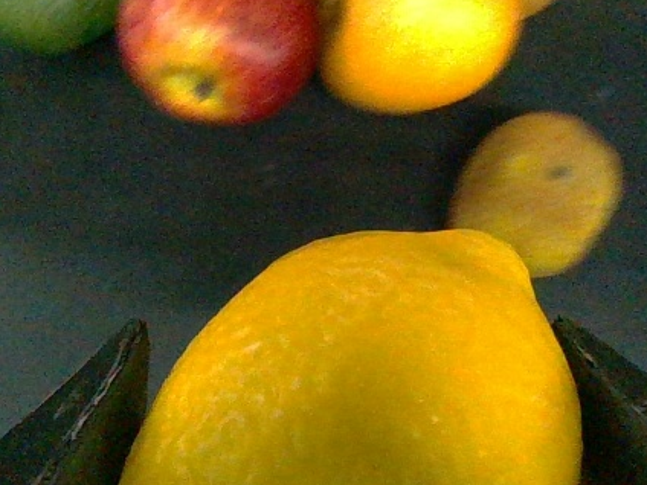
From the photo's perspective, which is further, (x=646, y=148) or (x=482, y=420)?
(x=646, y=148)

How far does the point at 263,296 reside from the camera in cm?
8.5

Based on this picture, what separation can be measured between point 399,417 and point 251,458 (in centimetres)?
1.7

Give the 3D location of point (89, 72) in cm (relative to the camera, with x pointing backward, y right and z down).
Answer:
(-28.7, -11.5, -8.3)

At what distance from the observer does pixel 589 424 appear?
0.288 ft

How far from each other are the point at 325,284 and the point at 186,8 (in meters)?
0.152

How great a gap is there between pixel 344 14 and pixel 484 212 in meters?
0.094

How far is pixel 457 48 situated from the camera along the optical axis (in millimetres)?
219

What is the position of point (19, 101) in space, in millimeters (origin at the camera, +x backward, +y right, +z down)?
(-283, -148, -68)

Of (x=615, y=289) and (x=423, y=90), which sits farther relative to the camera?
(x=615, y=289)

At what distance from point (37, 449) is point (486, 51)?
0.206 metres

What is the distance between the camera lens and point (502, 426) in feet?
0.241

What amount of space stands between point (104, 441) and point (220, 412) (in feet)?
0.059

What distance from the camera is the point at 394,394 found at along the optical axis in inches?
2.84

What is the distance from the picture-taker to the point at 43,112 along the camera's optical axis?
282 millimetres

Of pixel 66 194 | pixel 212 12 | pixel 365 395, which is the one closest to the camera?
pixel 365 395

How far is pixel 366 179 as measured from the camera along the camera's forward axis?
11.10 inches

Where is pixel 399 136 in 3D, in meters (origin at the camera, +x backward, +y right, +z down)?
(-0.287, 0.035, -0.050)

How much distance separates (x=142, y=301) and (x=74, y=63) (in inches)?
4.88

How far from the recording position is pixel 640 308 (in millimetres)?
281

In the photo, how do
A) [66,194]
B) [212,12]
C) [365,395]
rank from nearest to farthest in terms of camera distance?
1. [365,395]
2. [212,12]
3. [66,194]

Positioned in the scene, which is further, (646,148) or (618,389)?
(646,148)

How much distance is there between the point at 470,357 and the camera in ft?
0.250
